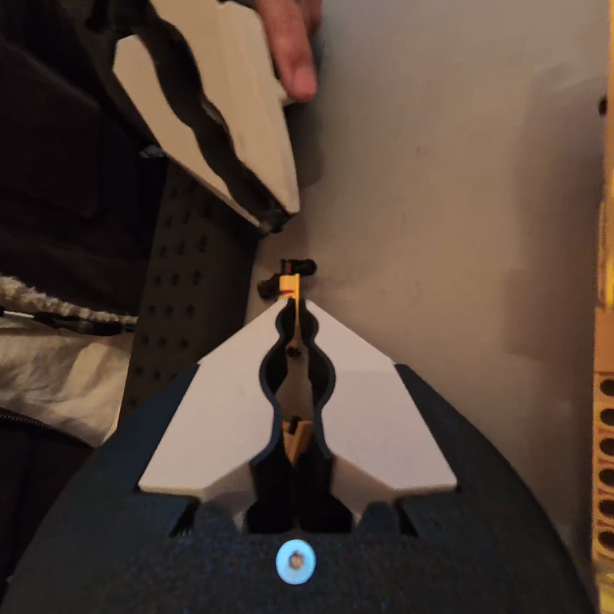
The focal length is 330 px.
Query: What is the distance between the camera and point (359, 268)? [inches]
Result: 6.2 inches
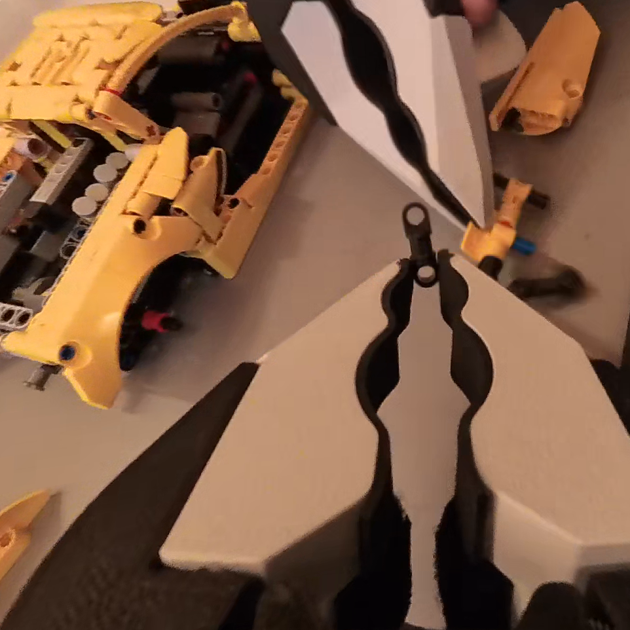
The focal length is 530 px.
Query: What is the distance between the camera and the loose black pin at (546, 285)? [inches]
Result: 6.6 inches
